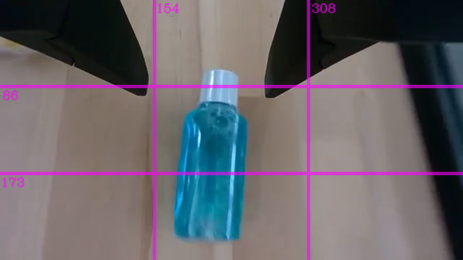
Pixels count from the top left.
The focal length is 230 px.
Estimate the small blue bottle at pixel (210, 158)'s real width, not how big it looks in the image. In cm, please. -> Around 3.4 cm
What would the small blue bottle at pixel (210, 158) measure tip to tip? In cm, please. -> Around 9.0 cm
